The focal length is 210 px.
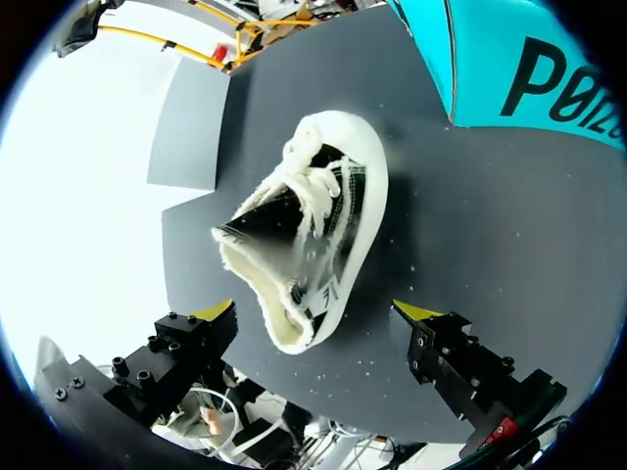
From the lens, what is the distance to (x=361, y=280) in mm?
209

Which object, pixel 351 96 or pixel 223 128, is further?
pixel 223 128

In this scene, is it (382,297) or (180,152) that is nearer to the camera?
(382,297)

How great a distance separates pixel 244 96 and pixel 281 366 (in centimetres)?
48.6

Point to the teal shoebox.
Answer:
(519, 59)

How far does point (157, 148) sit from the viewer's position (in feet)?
0.81

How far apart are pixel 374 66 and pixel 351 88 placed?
4.7 centimetres

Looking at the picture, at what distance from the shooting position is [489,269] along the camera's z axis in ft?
0.46

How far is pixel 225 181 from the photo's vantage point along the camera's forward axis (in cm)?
33.8

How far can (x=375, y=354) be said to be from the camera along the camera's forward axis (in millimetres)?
199

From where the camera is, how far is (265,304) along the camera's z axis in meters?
0.21

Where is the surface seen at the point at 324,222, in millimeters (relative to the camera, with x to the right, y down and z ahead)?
(7, -8, 151)

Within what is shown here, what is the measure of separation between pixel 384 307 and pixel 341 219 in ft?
0.35

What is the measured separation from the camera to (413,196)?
0.590 ft

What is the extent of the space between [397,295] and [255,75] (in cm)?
43.5

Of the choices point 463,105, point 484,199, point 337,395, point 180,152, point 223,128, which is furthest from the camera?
point 223,128

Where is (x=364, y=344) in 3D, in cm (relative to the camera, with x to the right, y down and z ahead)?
(5.7, 12.6, 20.6)

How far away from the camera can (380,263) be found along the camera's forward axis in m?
0.20

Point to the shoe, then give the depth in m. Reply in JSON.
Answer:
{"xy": [314, 235], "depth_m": 0.146}
